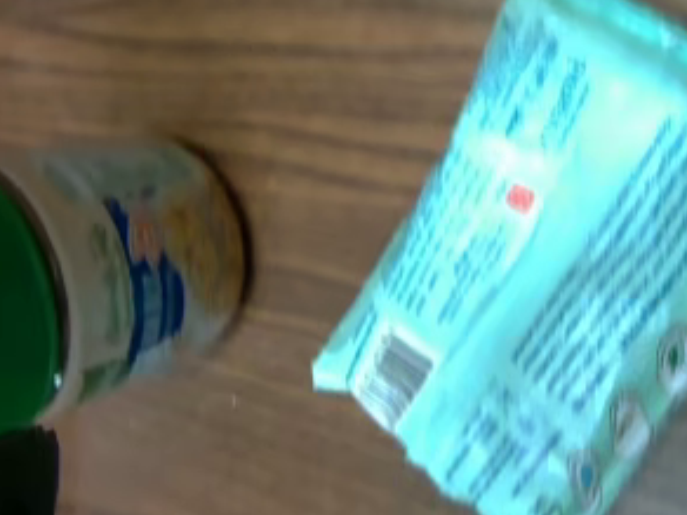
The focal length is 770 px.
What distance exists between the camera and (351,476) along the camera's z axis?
0.717ft

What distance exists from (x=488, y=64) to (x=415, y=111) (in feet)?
0.119

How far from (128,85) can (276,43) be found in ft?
0.199

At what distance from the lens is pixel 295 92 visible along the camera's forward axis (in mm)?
199

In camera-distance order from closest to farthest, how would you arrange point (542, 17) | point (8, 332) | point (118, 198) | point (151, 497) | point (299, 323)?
point (542, 17) < point (8, 332) < point (118, 198) < point (299, 323) < point (151, 497)

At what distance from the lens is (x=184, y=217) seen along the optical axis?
0.202 m

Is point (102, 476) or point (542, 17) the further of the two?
point (102, 476)

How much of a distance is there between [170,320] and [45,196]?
44 mm

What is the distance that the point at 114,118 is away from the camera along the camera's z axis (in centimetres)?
24.3

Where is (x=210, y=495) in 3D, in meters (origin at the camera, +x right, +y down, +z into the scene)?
(-0.041, 0.075, 0.257)

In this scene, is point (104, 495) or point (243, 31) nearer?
point (243, 31)

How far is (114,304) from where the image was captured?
184 millimetres

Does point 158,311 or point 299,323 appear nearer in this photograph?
point 158,311

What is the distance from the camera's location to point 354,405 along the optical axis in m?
0.212

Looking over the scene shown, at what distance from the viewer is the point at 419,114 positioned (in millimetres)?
179

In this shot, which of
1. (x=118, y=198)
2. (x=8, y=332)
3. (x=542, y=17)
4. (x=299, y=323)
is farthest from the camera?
(x=299, y=323)

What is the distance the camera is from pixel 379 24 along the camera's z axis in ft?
0.589

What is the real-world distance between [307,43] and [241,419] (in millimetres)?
115

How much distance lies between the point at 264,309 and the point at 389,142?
66 mm

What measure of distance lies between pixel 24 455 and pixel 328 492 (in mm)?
141

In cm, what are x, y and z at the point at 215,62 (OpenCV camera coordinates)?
(-3.5, -5.5, 21.3)

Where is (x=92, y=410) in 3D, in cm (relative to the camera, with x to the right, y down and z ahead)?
(-8.7, 5.3, 28.4)

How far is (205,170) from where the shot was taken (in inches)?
8.53
